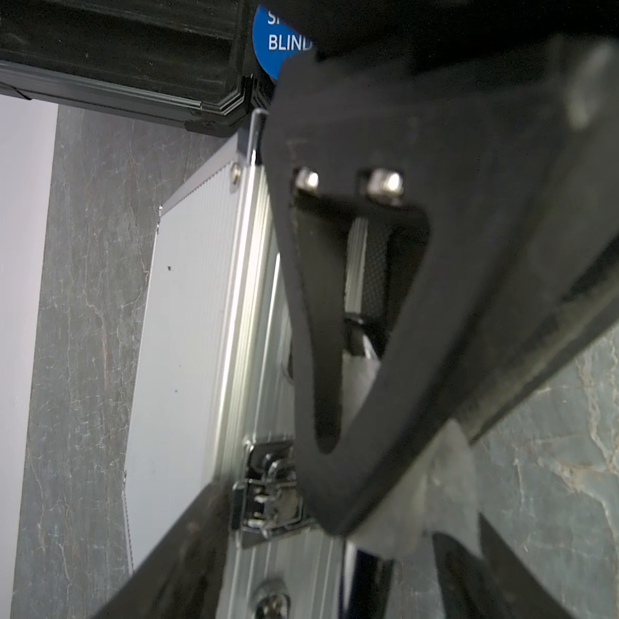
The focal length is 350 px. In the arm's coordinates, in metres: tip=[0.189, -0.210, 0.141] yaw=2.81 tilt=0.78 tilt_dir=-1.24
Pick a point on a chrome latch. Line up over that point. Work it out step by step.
Chrome latch: pixel (268, 504)
Going straight down, the gripper lands at: (438, 419)
Offset right in the image ≈ -0.009 m
Offset up in the image ≈ 0.001 m
Image right, in the arm's axes = (cos(yaw), sin(yaw)) = (cos(2.81), sin(2.81)) = (-0.946, 0.326)
Image up, in the arm's axes = (-sin(yaw), cos(yaw)) = (-0.326, -0.946)
Move = offset right × image right + offset up × image up = -0.009 × (-0.946, 0.326) + 0.001 × (-0.326, -0.946) = (0.008, -0.004) m
New position = tip + move = (0.189, -0.210) + (0.008, -0.004) = (0.197, -0.214) m
Distance to move = √(0.008² + (-0.004)²) = 0.009 m
Lined up already (within 0.02 m)? 0.009 < 0.02, so yes
